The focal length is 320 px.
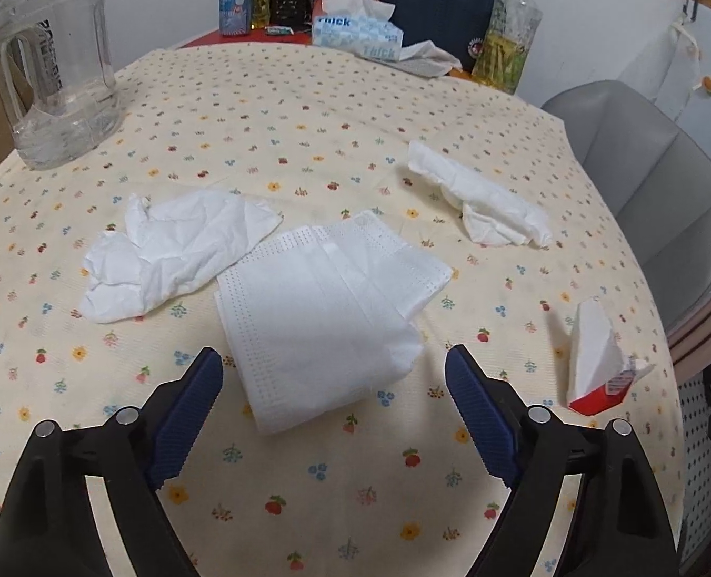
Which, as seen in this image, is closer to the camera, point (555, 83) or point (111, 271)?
point (111, 271)

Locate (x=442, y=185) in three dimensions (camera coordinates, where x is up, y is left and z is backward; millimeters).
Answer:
(61, -53, -183)

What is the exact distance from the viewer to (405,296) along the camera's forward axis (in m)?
0.146

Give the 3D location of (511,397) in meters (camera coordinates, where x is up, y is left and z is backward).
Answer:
(-0.033, -0.046, -0.084)

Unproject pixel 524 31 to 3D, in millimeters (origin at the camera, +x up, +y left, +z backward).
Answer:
(406, -289, -347)

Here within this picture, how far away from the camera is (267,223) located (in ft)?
0.561

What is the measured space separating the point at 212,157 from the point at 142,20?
3.309 ft

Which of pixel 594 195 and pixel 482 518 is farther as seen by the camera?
pixel 594 195

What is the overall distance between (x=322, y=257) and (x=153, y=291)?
0.272 ft

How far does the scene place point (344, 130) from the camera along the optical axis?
246 mm

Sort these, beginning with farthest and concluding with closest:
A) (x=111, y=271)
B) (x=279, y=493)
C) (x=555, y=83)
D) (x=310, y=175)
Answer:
(x=555, y=83)
(x=310, y=175)
(x=111, y=271)
(x=279, y=493)

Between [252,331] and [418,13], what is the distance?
23.57 inches

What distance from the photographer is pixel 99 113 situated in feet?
0.601

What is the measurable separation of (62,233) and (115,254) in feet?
0.232

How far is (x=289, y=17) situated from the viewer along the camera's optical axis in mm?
539

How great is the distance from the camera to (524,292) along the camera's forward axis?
17.9cm

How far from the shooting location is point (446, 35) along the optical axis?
1.437 feet

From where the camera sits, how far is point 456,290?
0.170 m

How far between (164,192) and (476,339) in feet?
0.663

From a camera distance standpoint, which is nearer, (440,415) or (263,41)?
(440,415)

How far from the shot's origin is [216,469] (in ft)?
0.328

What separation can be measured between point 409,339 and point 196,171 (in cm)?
17.3

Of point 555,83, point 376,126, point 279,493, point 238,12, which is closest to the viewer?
point 279,493
